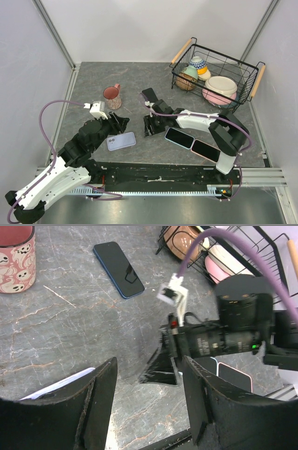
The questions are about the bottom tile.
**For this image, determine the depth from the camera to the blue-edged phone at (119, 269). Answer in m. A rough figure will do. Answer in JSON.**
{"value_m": 0.44}

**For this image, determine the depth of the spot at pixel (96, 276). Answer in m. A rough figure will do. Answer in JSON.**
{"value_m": 0.41}

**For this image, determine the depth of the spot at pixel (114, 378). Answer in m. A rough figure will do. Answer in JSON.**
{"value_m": 0.14}

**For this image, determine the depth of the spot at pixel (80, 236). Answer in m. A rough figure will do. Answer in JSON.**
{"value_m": 0.42}

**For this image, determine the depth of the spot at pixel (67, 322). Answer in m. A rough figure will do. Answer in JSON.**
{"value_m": 0.35}

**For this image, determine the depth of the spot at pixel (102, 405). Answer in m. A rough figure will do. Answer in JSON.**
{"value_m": 0.11}

